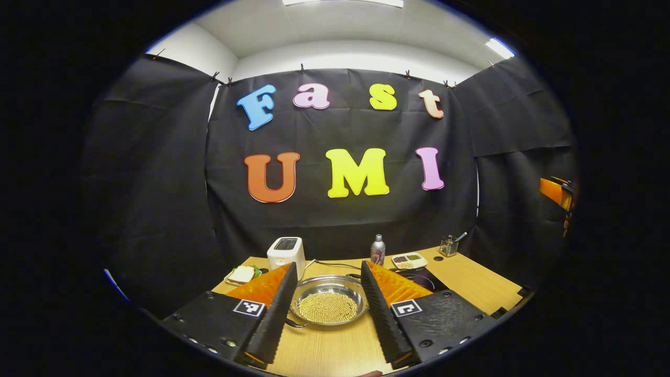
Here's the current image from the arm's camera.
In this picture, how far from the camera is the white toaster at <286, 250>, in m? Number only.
0.59
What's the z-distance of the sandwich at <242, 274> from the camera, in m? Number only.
0.53
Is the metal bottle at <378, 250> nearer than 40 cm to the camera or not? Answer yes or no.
no
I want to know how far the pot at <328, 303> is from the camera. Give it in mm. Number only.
431
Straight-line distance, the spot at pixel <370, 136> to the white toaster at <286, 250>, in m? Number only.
0.80
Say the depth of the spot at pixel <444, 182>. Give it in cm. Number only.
88
